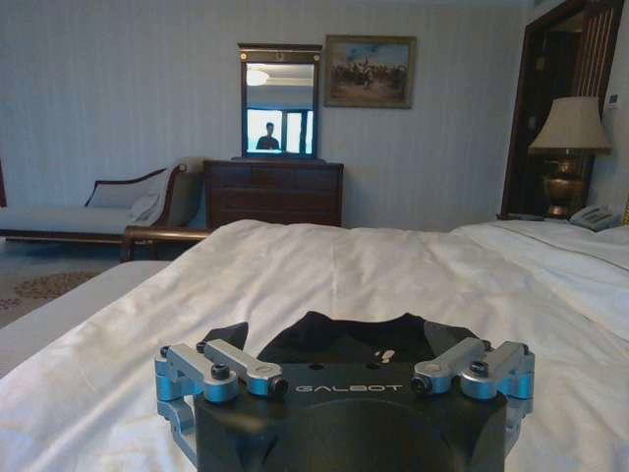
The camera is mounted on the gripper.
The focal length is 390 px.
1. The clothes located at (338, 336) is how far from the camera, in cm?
64.4
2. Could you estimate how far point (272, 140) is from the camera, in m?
3.546
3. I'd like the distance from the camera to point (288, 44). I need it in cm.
336.9
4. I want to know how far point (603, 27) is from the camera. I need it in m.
2.349
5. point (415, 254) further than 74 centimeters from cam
yes
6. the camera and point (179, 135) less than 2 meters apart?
no
